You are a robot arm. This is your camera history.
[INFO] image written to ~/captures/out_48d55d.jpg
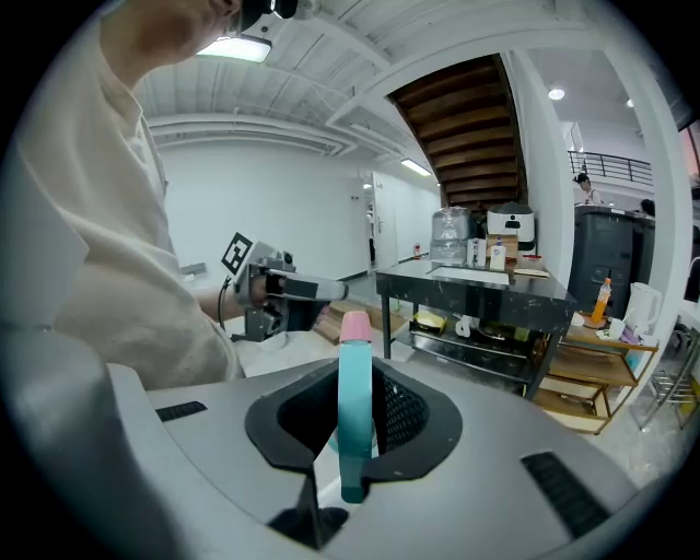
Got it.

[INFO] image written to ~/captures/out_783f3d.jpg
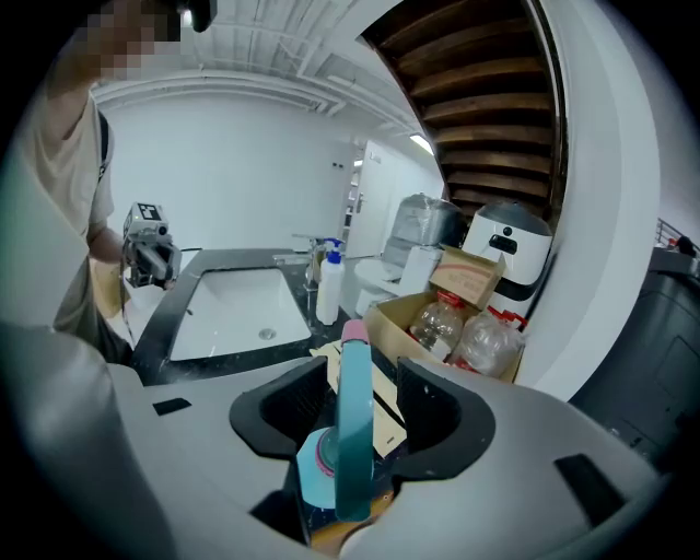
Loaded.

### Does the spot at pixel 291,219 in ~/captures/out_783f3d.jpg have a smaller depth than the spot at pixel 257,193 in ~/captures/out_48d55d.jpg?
No

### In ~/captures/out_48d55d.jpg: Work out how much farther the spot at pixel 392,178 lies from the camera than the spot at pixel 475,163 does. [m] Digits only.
1.61

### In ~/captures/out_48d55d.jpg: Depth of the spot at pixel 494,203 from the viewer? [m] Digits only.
2.10

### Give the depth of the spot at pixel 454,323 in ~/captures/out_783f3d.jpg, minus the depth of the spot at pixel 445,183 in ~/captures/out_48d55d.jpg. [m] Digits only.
-1.62

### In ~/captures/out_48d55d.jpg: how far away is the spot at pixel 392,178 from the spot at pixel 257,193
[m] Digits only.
2.86

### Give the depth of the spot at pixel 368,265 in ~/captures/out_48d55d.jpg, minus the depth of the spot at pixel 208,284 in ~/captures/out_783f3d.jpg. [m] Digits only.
2.78

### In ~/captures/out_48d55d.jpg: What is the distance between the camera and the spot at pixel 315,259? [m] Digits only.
2.46

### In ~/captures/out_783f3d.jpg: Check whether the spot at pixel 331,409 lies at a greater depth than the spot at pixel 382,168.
No

